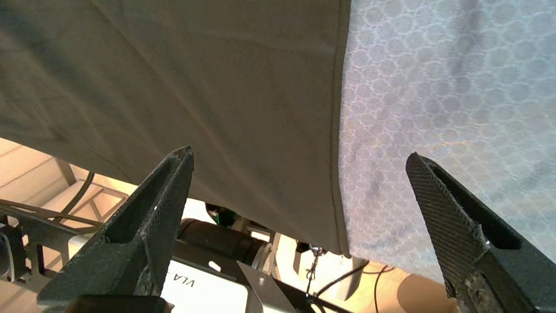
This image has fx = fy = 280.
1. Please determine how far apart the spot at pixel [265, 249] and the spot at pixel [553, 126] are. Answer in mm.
That's roughly 438 millimeters.
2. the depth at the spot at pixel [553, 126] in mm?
It's roughly 112 millimeters from the lens.
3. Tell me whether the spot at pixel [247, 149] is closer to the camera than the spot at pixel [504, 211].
No
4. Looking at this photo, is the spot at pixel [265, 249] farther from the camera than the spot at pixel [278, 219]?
Yes
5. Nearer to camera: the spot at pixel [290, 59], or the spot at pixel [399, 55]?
It's the spot at pixel [399, 55].
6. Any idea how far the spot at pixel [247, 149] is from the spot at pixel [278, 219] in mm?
Looks like 68 millimeters.
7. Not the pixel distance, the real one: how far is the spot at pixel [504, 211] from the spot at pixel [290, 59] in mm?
~135 millimeters
